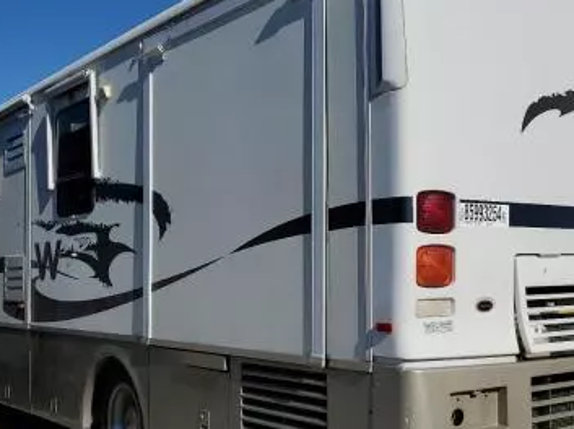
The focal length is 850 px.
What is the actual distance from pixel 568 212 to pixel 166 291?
224 cm

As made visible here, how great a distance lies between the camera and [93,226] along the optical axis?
574cm

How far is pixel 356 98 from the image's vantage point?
11.9ft

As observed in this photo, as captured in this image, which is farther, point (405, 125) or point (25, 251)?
point (25, 251)

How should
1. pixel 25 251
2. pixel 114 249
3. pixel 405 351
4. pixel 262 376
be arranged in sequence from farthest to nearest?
pixel 25 251, pixel 114 249, pixel 262 376, pixel 405 351

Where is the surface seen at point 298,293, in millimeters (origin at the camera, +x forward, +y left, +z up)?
(3870, -53, -358)

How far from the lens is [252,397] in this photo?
163 inches

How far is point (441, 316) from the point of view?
11.2 ft

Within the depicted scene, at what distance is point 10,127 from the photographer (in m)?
7.25

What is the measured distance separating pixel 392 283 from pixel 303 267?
59 centimetres

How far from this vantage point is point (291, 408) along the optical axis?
390 cm

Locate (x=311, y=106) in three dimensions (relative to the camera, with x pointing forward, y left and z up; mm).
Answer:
(3873, -113, 487)

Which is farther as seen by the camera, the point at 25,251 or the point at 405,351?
the point at 25,251

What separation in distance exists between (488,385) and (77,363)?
11.0 feet

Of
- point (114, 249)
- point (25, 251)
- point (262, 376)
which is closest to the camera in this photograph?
point (262, 376)

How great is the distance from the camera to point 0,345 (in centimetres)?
734

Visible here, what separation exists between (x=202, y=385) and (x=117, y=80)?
2097 millimetres

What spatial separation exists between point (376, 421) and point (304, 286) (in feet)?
2.38

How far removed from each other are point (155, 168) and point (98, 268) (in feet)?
3.23

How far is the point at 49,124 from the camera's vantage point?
6.50 m

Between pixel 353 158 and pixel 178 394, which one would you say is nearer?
pixel 353 158

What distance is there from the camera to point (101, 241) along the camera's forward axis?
561 centimetres

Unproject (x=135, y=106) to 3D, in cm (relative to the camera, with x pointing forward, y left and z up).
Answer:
(528, 90, 65)
